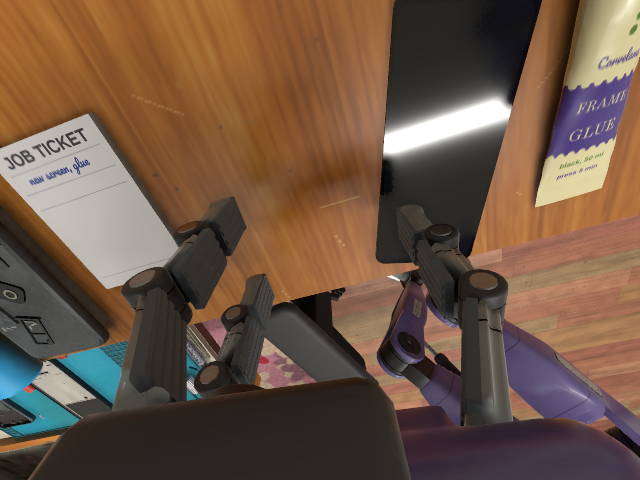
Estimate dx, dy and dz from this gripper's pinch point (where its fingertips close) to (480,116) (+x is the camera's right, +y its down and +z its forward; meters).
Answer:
(0.090, -0.078, 0.009)

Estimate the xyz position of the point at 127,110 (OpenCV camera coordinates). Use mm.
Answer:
(-111, -74, 162)

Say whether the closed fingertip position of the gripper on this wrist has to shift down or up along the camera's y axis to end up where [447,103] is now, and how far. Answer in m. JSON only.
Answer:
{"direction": "up", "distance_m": 0.084}

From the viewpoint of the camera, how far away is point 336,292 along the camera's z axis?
3.781 ft

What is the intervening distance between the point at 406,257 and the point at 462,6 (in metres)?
0.148

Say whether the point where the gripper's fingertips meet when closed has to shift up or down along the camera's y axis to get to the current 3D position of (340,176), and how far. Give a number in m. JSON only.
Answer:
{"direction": "up", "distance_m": 0.048}

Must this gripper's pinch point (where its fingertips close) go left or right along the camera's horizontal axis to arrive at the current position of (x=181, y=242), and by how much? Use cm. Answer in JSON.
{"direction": "left", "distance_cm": 6.3}

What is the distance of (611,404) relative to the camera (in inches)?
21.01

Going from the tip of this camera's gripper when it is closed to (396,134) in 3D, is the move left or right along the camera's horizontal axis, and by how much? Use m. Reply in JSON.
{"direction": "right", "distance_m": 0.042}

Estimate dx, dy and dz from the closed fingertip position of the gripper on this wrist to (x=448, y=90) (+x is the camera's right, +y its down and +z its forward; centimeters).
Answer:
(6.8, -8.9, 0.2)

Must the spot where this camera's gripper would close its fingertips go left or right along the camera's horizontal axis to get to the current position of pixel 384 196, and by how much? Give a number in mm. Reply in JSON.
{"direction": "right", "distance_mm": 40}

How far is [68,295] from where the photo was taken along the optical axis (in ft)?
0.704

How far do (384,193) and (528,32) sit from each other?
10.7 cm

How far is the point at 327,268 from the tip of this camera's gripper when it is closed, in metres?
0.069

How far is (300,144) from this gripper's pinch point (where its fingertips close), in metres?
0.069

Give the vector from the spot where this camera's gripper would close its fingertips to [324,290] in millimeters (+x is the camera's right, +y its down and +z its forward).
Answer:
(1, 35, 78)

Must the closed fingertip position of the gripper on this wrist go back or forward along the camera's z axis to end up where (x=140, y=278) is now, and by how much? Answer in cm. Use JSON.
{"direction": "back", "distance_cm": 5.9}

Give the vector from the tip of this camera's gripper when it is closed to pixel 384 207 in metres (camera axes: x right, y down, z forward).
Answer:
(0.041, -0.029, 0.038)

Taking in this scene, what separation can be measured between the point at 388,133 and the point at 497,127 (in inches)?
2.52

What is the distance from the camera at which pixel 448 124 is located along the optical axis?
0.541ft
